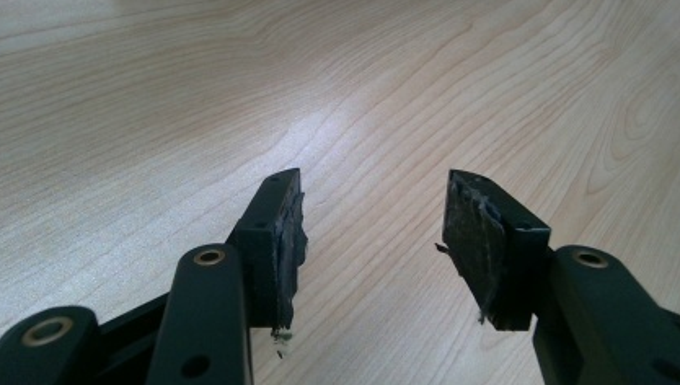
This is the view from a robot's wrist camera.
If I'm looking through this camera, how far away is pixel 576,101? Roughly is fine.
The depth is 0.24 m.
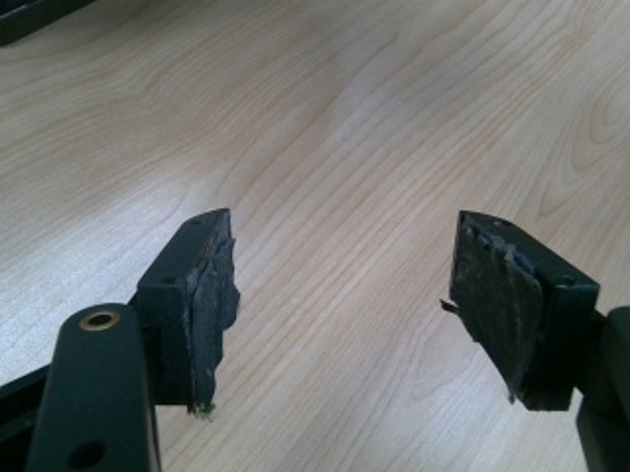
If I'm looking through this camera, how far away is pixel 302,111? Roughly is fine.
The depth is 0.21 m.
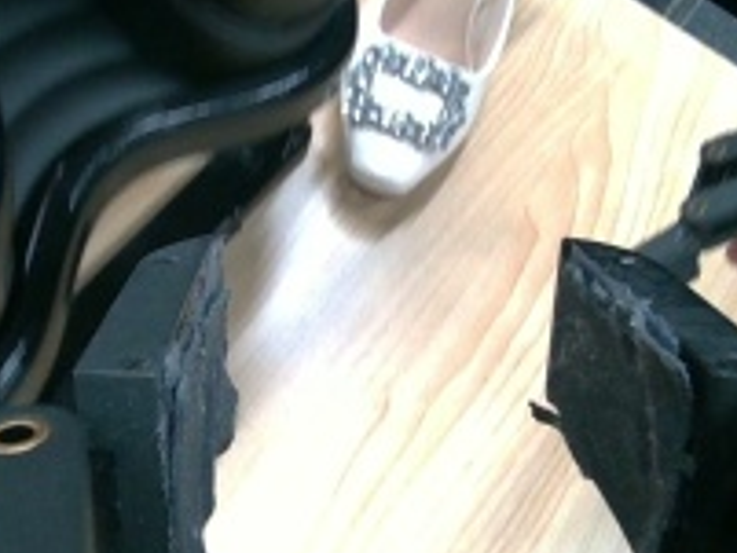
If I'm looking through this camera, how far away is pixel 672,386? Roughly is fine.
The depth is 0.08 m.
